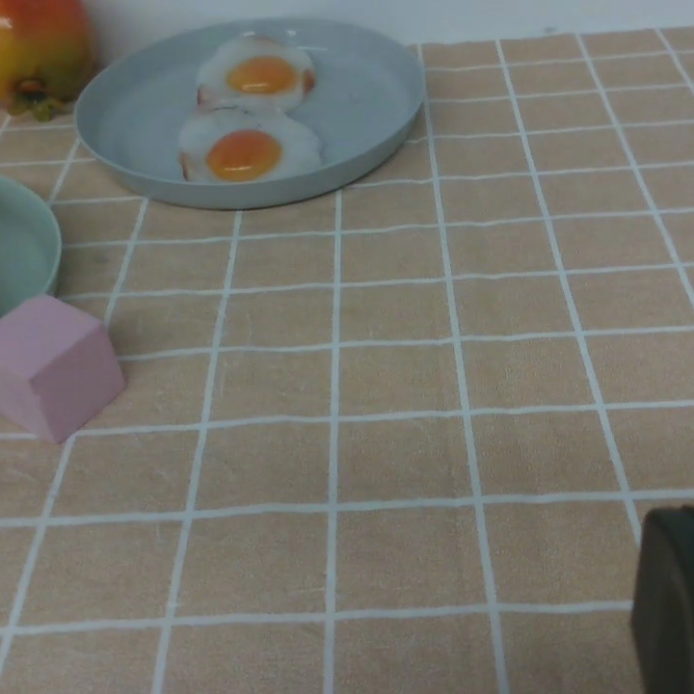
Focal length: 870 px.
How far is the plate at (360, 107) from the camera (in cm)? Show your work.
Real size: about 18.5 cm
Edges: (78, 132), (424, 95)
Apparent size = sqrt((424 - 78)^2 + (132 - 95)^2) = 348 px
Depth = focal length * real size / apparent size = 870 * 18.5 / 348 = 46.2 cm
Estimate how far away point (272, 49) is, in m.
0.53
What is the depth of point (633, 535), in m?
0.27
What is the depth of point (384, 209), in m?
0.41
